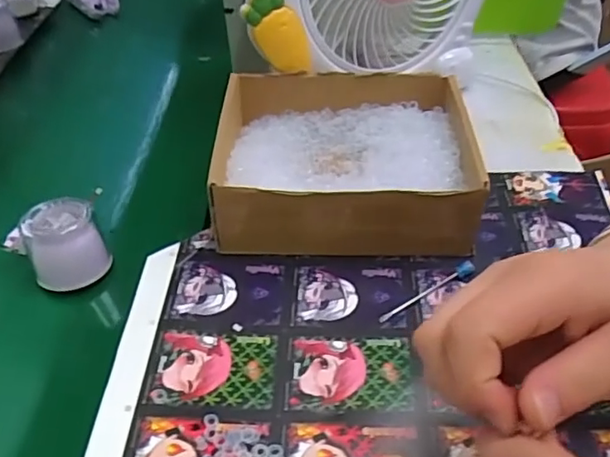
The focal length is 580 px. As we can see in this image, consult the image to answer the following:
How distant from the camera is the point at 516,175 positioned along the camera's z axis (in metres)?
0.533

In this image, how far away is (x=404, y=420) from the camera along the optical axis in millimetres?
362

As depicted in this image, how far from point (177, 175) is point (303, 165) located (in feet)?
1.267

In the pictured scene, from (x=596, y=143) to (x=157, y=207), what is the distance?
870mm

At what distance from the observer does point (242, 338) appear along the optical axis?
0.411 m

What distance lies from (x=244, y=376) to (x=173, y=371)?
0.048 metres

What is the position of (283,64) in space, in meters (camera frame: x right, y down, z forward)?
(-0.020, -0.151, 0.532)

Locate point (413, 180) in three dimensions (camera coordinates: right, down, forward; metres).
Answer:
(0.089, -0.039, 0.476)

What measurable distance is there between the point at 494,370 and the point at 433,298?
22.3cm

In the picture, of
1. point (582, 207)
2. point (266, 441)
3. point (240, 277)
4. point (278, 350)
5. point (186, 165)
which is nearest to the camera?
point (266, 441)

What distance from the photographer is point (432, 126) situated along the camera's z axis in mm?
522

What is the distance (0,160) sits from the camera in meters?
0.741

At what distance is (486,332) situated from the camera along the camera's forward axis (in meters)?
0.212

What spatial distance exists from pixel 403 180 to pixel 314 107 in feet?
0.437

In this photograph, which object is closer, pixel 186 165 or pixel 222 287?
pixel 222 287

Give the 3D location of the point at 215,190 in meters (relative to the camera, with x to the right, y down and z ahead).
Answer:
(-0.066, -0.028, 0.422)

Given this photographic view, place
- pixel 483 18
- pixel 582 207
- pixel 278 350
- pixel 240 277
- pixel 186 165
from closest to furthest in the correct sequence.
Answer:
1. pixel 278 350
2. pixel 240 277
3. pixel 582 207
4. pixel 483 18
5. pixel 186 165

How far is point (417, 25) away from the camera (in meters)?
0.589

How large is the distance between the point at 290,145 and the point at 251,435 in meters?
0.280

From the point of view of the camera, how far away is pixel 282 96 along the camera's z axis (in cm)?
54.9

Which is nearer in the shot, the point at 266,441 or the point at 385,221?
the point at 266,441

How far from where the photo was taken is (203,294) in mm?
437

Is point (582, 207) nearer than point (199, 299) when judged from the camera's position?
No
